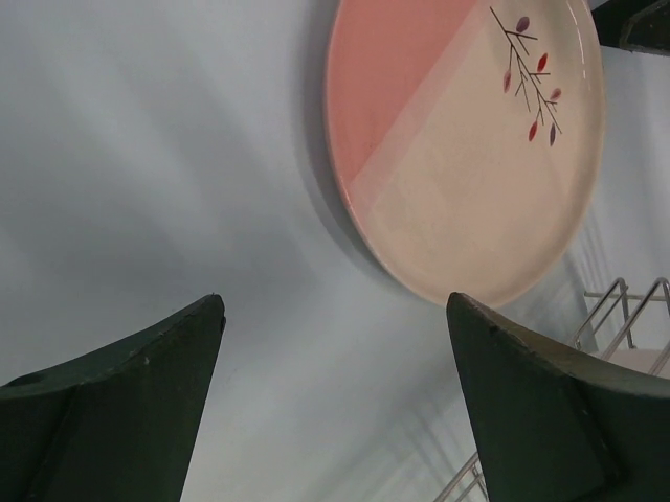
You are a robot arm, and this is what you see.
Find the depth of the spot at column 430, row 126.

Around 8.0 inches.

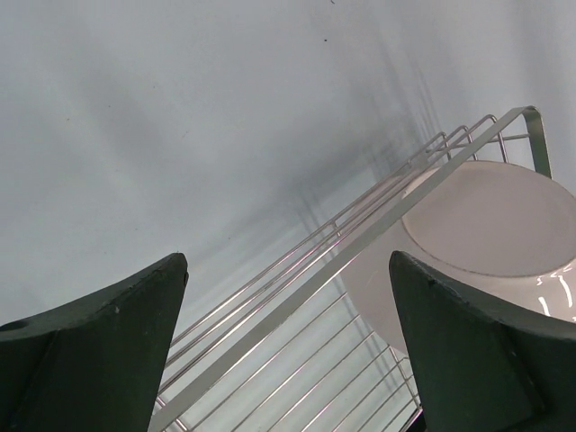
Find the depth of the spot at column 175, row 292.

Around 5.4 inches.

